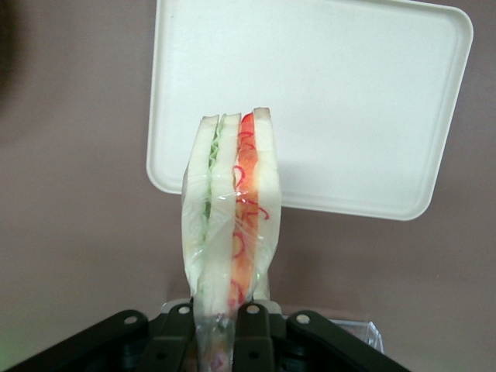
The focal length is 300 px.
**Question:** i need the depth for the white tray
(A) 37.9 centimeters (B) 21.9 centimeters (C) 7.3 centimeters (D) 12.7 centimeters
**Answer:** A

